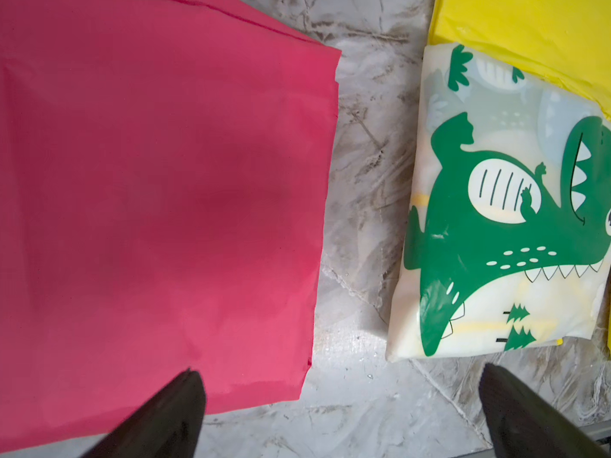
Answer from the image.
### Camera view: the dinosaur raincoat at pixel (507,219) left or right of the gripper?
right

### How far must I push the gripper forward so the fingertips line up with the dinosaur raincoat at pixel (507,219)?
approx. 12.4 centimeters

